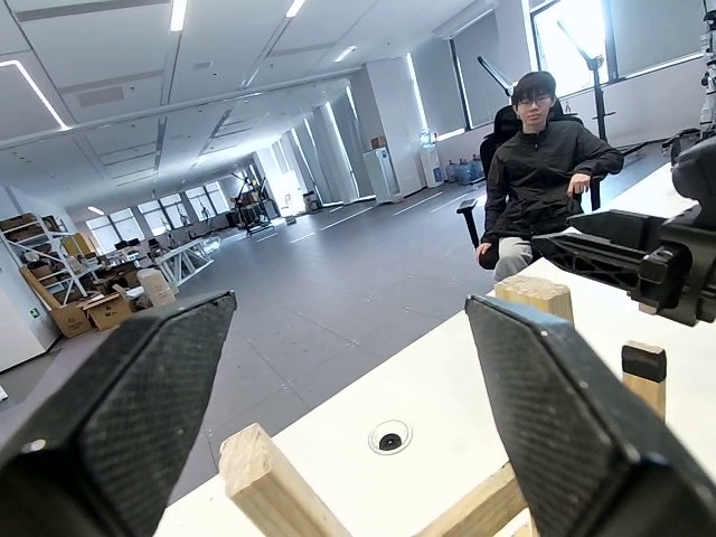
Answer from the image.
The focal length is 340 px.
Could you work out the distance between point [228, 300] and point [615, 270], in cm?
23.0
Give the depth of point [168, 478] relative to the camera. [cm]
6.6
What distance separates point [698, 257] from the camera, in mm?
174
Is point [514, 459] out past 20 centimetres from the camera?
no
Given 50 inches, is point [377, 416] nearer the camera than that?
yes
